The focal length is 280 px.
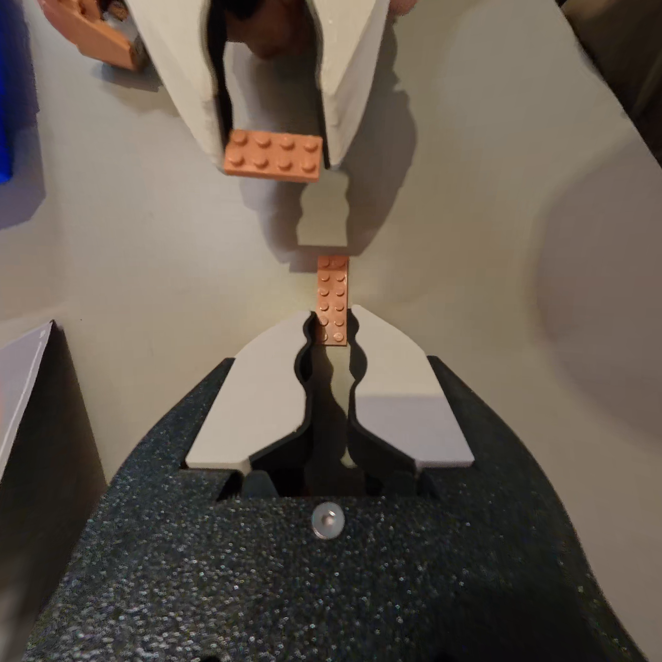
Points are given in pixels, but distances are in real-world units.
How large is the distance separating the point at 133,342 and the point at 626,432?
0.814 ft

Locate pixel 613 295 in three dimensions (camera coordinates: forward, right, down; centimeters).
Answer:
(14.0, 14.2, -1.8)

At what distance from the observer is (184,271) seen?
0.157 metres

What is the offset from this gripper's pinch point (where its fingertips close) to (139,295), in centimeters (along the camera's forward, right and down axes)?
(1.2, -10.7, -1.1)

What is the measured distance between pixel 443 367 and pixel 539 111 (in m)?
0.177

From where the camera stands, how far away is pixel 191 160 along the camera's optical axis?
17.0 cm

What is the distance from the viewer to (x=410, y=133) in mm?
164

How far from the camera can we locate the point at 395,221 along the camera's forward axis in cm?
15.5

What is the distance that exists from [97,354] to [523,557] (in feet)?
0.630

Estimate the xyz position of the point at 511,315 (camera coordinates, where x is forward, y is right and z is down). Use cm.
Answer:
(14.1, 9.2, -0.8)

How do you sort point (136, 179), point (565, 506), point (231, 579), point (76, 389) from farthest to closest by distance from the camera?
point (136, 179) > point (76, 389) > point (565, 506) > point (231, 579)

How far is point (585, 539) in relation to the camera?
121 mm

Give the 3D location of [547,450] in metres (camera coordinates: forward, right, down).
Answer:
(0.129, 0.100, 0.056)

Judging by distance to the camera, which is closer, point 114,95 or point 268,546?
point 268,546

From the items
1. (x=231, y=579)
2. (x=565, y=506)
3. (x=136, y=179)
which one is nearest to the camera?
(x=231, y=579)

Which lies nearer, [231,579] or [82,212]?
[231,579]

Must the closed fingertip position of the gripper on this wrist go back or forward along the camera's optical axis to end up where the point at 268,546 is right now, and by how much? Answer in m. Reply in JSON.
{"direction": "back", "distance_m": 0.098}

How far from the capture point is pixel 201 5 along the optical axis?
0.260 feet

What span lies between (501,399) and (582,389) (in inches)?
1.50

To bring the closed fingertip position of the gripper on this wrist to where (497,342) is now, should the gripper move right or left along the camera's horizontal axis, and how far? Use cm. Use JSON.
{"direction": "right", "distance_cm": 8.4}

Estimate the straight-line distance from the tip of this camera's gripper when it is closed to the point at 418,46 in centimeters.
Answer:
18.1

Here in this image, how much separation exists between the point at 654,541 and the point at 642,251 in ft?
0.443

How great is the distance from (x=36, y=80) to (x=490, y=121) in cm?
29.8

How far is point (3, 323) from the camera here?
158mm

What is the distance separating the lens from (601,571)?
0.119 meters

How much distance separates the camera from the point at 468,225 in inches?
5.96

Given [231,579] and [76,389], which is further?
[76,389]
